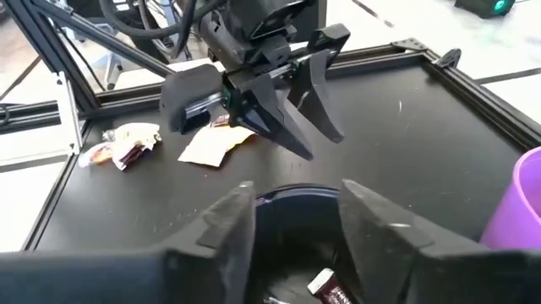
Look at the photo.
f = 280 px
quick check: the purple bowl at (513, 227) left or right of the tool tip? right
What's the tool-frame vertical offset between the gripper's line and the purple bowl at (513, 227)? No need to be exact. down 9cm
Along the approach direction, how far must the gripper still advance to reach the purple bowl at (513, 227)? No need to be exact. ~11cm
